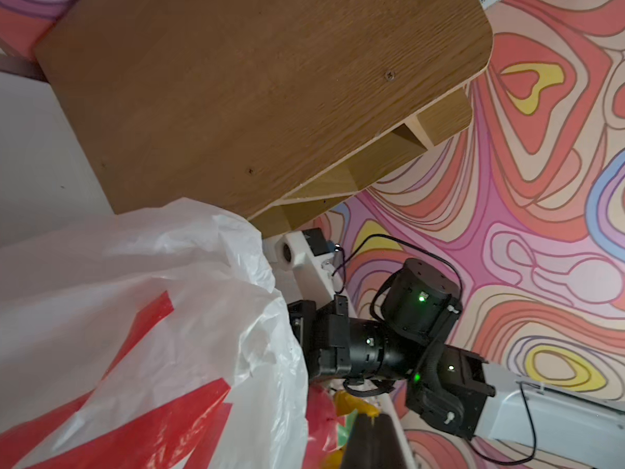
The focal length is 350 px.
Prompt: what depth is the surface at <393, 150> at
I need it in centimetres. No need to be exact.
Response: 59

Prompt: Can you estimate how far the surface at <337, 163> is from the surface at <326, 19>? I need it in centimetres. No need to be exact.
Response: 11

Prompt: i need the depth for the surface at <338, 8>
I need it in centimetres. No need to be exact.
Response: 30

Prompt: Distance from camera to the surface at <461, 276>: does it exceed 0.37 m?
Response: Yes

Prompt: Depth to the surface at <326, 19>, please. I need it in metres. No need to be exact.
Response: 0.30

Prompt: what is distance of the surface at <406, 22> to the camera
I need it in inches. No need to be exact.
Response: 11

